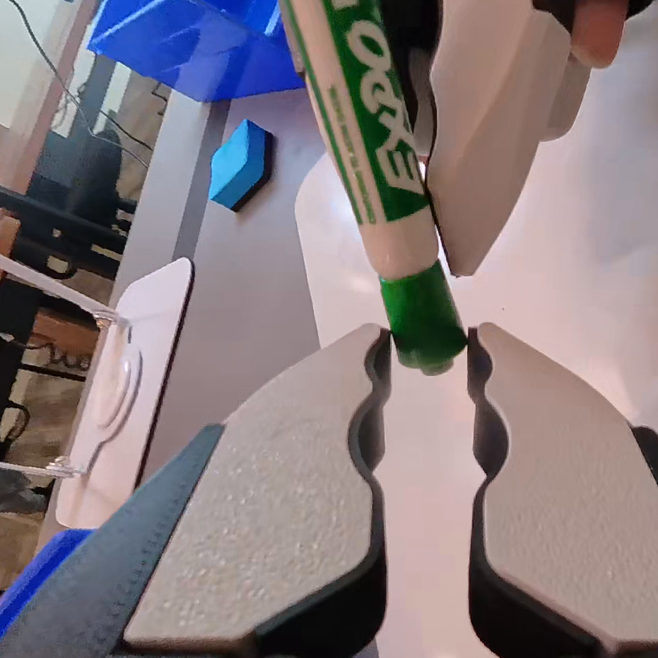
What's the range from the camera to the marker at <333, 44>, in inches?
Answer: Somewhere near 4.0 inches.
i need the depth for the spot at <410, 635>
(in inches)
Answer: The depth is 7.7 inches.
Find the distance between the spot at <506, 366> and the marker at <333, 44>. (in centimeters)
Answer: About 6.5 centimeters.
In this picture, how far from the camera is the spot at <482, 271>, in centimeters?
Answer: About 22.8 centimeters from the camera.
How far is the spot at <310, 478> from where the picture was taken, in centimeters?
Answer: Estimated at 8.5 centimeters.
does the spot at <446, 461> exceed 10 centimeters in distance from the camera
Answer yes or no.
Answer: Yes.
